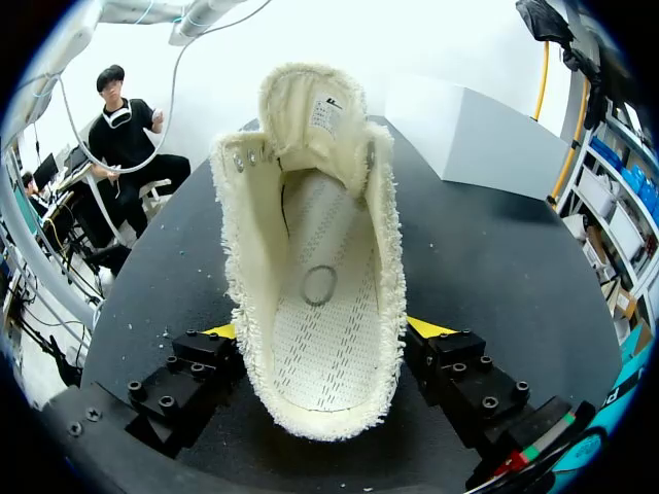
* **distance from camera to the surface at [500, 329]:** 4.7 inches
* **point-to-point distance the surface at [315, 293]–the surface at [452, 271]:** 4.5 inches
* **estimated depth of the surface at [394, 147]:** 13.6 inches
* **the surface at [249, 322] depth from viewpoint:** 3.2 inches
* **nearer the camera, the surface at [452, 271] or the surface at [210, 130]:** the surface at [452, 271]
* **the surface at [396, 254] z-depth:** 3.4 inches
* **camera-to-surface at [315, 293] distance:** 5.2 inches
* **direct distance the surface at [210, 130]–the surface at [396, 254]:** 69.8 inches
